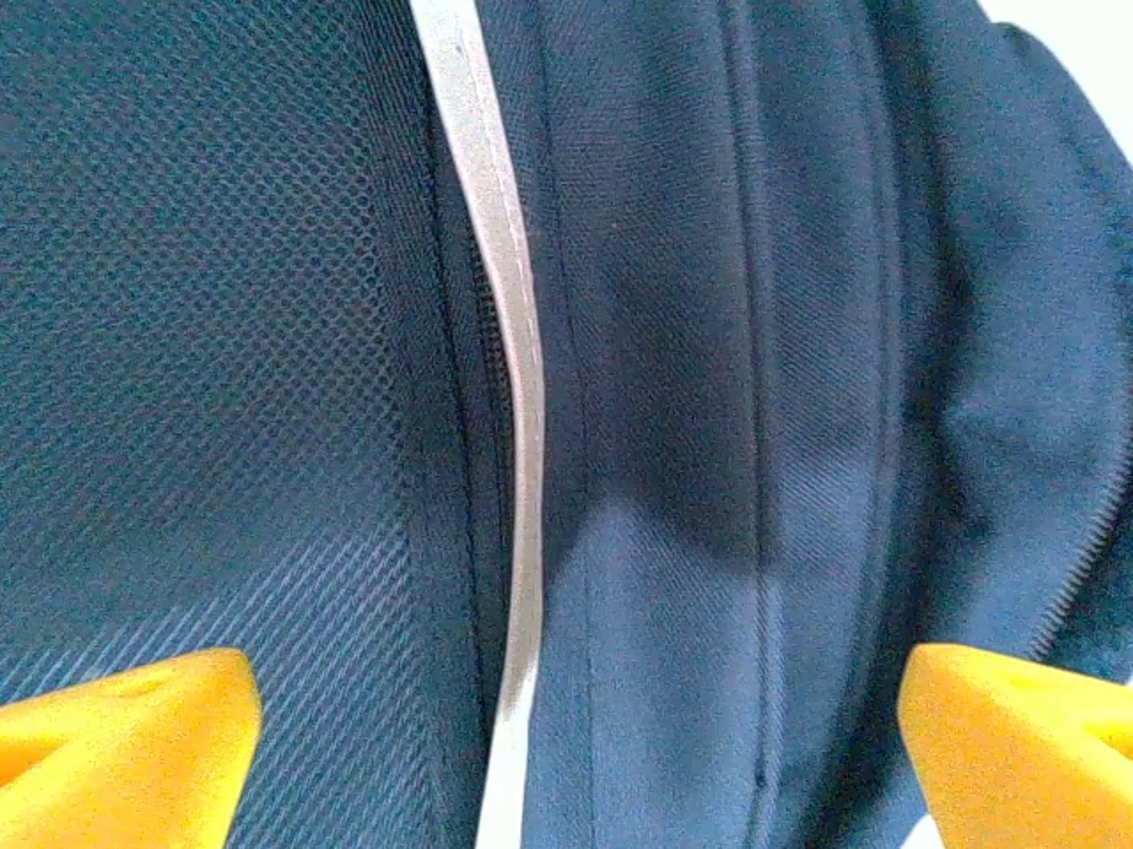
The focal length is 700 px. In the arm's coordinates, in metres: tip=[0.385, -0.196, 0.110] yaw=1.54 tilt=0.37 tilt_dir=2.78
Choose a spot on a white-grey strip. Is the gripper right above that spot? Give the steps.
White-grey strip: pixel (450, 34)
Going straight down, the gripper lands at: (564, 630)
Offset right in the image ≈ -0.014 m
Offset up in the image ≈ 0.089 m
Image right, in the arm's axes = (cos(yaw), sin(yaw)) = (cos(1.54), sin(1.54)) = (0.031, 1.000)
Image up, in the arm's axes = (-sin(yaw), cos(yaw)) = (-1.000, 0.031)
Move = offset right × image right + offset up × image up = -0.014 × (0.031, 1.000) + 0.089 × (-1.000, 0.031) = (-0.089, -0.011) m
New position = tip + move = (0.385, -0.196) + (-0.089, -0.011) = (0.296, -0.207) m
Distance to move = √((-0.089)² + (-0.011)²) = 0.090 m
Lined up (within 0.02 m)? 0.090 ≥ 0.02, so no
